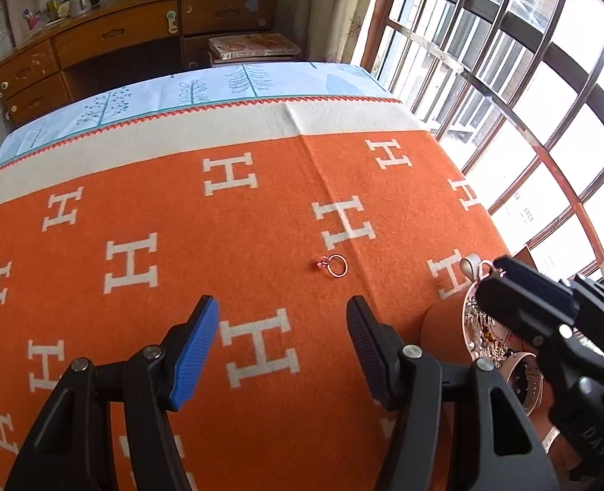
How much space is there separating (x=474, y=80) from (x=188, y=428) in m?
0.711

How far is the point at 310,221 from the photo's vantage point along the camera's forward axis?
211 mm

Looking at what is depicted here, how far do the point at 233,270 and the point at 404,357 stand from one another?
0.133m

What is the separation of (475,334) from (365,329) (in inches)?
6.12

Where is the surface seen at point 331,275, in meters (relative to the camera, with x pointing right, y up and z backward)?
(0.022, -0.022, -0.192)

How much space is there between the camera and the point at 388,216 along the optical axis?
0.745ft

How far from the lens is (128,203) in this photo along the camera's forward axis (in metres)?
0.189

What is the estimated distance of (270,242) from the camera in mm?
196

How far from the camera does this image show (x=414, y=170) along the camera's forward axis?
10.45 inches

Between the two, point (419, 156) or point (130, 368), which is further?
point (419, 156)

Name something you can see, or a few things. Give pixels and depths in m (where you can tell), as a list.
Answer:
- pink stone (336, 266): 0.196 m
- box (479, 330): 0.179 m
- barred window (526, 86)
- wooden dresser (118, 38): 0.521 m

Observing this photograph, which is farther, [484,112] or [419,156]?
[484,112]

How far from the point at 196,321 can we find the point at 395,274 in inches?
6.21

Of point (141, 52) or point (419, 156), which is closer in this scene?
point (419, 156)

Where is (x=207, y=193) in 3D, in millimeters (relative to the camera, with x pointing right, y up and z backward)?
(-78, 43, -207)

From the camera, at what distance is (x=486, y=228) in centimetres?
24.6

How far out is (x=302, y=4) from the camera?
1.828 ft

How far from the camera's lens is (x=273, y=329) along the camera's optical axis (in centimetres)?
16.6
